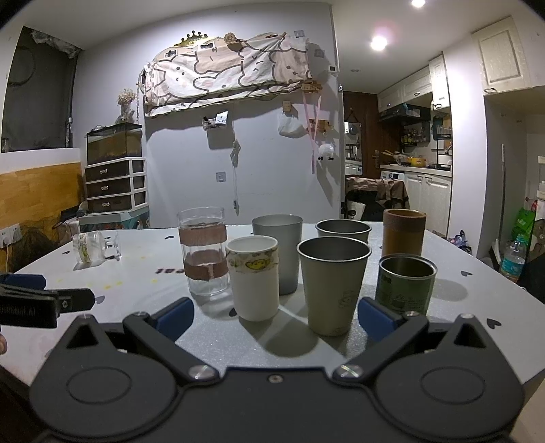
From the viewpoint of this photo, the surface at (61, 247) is 58.7cm away.
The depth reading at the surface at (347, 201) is 137.5cm.
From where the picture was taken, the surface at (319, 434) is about 3.8cm away.
